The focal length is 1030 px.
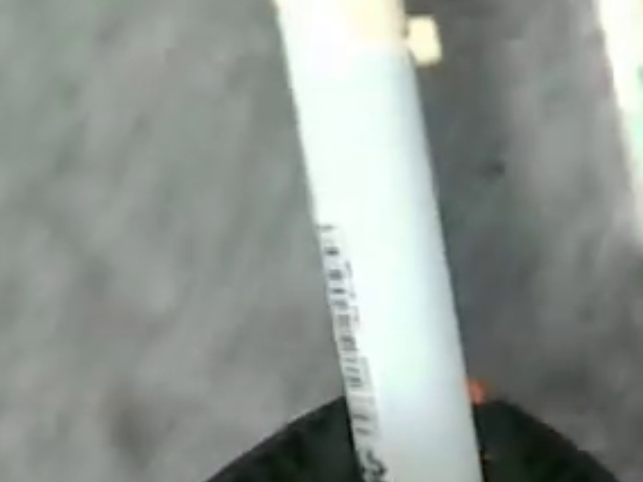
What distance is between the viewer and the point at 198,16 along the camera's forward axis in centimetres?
11.8

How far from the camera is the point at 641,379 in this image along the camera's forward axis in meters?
0.13

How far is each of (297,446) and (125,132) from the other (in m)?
0.04

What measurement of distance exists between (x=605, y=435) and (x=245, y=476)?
1.83 inches

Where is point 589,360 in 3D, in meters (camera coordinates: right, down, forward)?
(0.034, 0.015, 0.127)

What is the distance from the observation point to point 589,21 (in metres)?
0.12

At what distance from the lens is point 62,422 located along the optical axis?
0.414 feet

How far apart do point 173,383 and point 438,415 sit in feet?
0.11

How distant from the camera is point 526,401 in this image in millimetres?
130

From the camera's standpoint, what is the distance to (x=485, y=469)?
121 mm

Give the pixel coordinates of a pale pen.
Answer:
(340, 66)

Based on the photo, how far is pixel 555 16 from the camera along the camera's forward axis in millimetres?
120

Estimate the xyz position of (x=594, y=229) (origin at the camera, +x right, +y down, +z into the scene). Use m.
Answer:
(0.034, -0.001, 0.125)

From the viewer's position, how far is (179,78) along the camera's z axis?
0.12 meters

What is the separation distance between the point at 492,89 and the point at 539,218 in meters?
0.02
